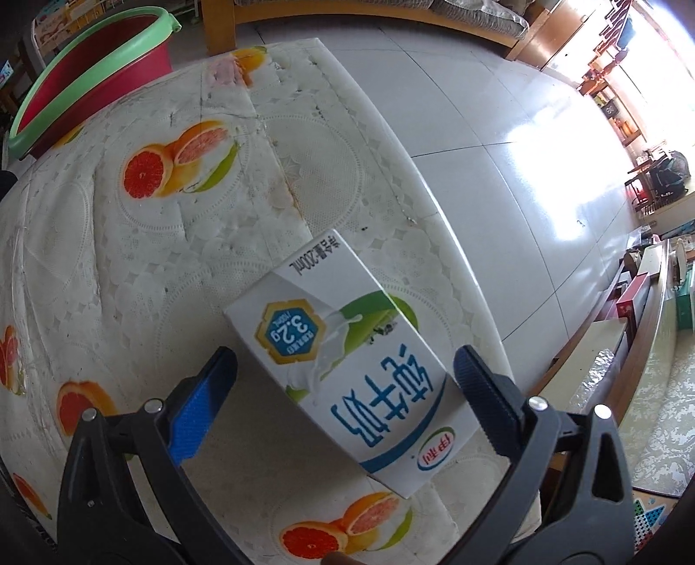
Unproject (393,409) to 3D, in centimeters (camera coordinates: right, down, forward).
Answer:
(1.7, 4.9, 8.7)

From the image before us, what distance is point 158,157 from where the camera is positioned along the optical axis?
12.6 cm

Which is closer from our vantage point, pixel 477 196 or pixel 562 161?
pixel 477 196

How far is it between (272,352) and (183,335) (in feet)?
0.202

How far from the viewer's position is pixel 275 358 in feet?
0.271

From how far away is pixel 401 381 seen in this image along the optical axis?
3.53 inches

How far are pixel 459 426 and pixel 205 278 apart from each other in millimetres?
134

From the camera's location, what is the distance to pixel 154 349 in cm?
10.5

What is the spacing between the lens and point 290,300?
0.088 meters

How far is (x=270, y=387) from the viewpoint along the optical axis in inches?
4.50

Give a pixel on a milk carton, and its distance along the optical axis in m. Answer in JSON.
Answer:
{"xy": [348, 361], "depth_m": 0.087}

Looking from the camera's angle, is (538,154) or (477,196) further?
(538,154)

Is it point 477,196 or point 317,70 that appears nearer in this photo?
point 317,70

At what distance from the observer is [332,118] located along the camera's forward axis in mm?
154

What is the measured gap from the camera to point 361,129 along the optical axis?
6.16 inches

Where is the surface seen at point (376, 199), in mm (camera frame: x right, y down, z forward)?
(18, -41, 147)

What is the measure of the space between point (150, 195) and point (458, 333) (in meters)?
0.194

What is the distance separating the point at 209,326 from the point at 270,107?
14.1 centimetres

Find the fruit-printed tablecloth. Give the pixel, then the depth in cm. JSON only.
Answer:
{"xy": [130, 261], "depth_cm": 11.1}
